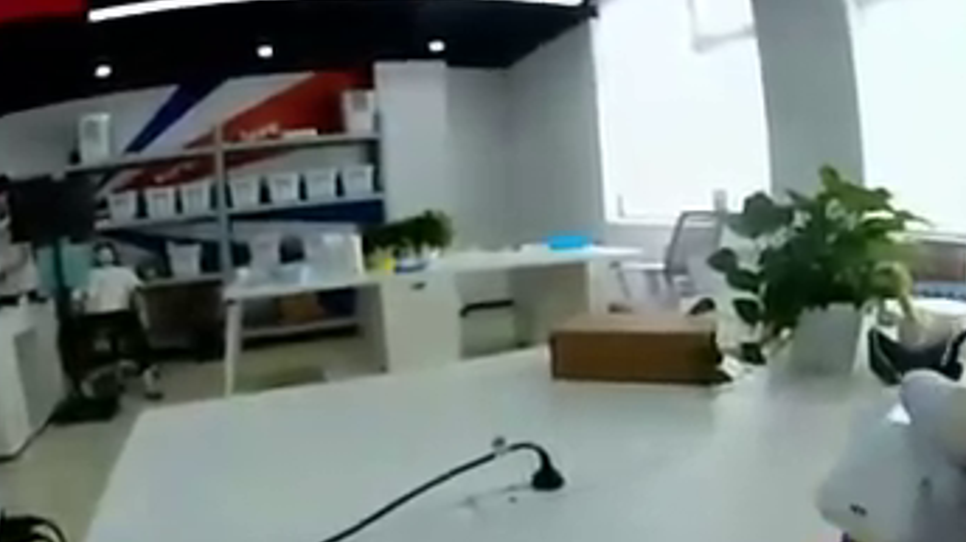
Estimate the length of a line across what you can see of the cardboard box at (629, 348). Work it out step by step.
True size ≈ 28.3 cm
Edge pixels: (551, 348), (717, 348)
Apparent size = 717 − 551 = 166 px
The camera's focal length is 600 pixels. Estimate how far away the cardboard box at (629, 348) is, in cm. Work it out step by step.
Distance = focal length × true size ÷ apparent size = 600 × 28.3 ÷ 166 = 102.3 cm
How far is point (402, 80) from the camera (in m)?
5.59
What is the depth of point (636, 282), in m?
3.28
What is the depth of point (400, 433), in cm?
84.1
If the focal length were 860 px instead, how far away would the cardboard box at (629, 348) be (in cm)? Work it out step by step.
Distance = focal length × true size ÷ apparent size = 860 × 28.3 ÷ 166 = 146.6 cm
